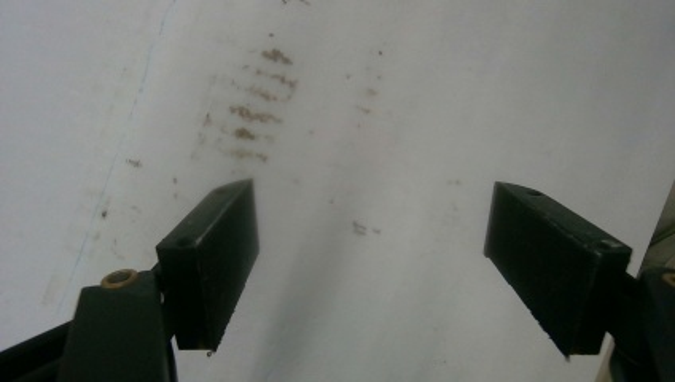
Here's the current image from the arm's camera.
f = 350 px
the camera and the spot at pixel (x=277, y=212) less than 9 cm apart?

No

How far is the spot at pixel (x=118, y=94) from where the picture was taken?

18.1 cm

How far is the spot at pixel (x=408, y=266) from me, looking through this camera?

19.2 cm

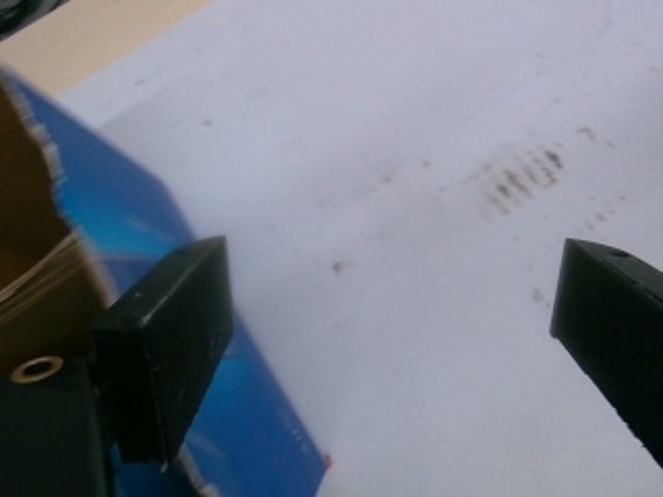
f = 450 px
the camera and the spot at pixel (x=264, y=266) less than 20 cm apart?

No

How far is the spot at pixel (x=353, y=340) from where the picture was taken?

32.1 cm

How far is the spot at pixel (x=127, y=357) from me, looking through this camera?

7.0 cm

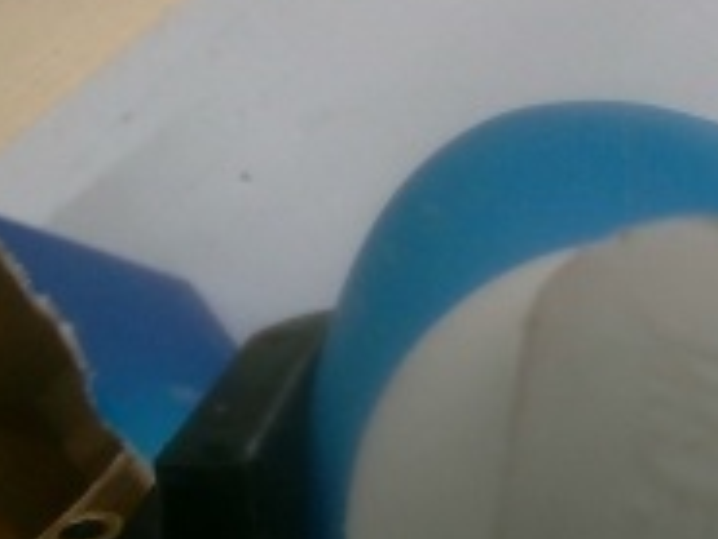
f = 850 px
the camera and the spot at pixel (x=137, y=164) less than 98 cm apart?

Yes

How far is the spot at pixel (x=716, y=471) from where the picture was taken?

5.7 cm

How far is the spot at pixel (x=603, y=405) from me, looking through this camera?

5.9 cm

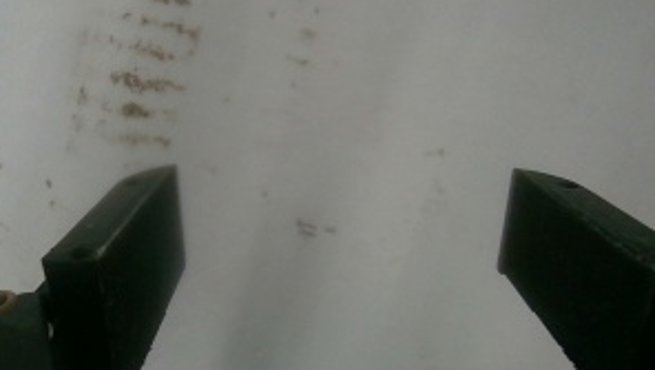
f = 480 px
the camera and the spot at pixel (x=521, y=5) less than 30 cm apart?

Yes

How far is the spot at pixel (x=412, y=211) from where the picture was taken?

19.3 cm

How far is the spot at pixel (x=5, y=200) from me, looking through this camera?

17.9 cm

